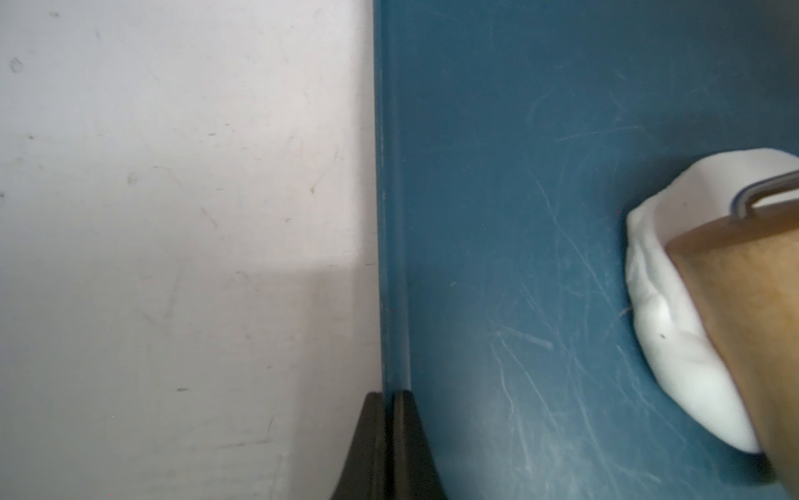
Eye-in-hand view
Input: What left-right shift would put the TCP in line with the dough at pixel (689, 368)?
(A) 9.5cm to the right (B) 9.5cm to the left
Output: (A)
